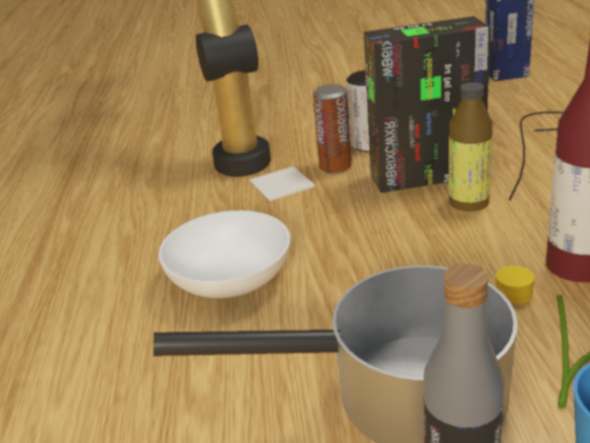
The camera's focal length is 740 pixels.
the can @ 332,128 camera distance - 1.12 meters
the tile @ 282,183 depth value - 1.15 meters
the pot @ 380,336 camera depth - 0.80 meters
dist pixel 441,181 to the pot @ 380,336 - 0.38 meters
distance camera to pixel 537,32 - 1.68 meters
pixel 156,223 depth from viewpoint - 1.09 meters
distance from camera to pixel 348,212 - 1.06 meters
